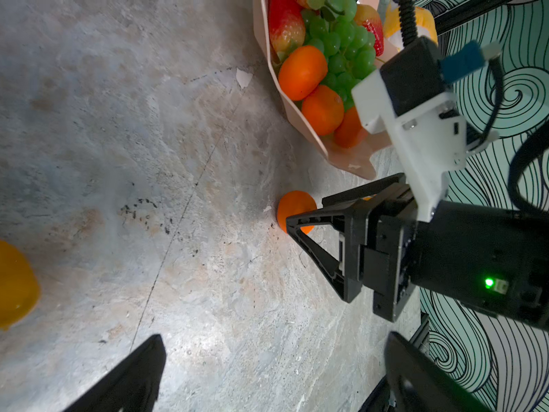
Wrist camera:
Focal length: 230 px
30 cm — is the spot at (525, 106) closer than that to the camera?
No.

Estimate how far from the lens the spot at (26, 297) is. No need to be exact.
Approximately 10 cm.

whats closer to the camera the spot at (221, 354) or the spot at (275, 341)
The spot at (221, 354).

